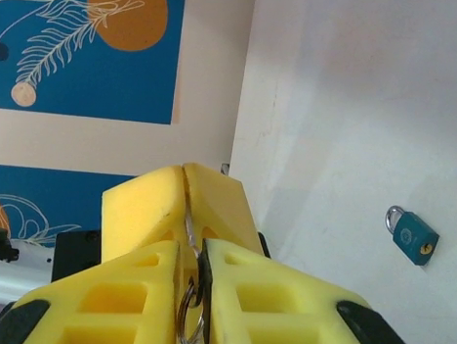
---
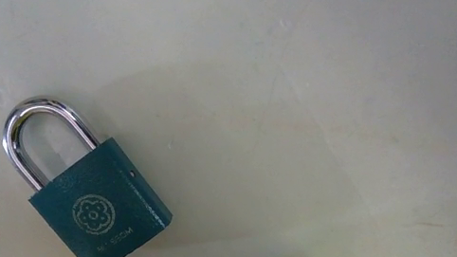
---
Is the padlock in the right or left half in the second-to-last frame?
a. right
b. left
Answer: a
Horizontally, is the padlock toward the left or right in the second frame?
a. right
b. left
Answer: b
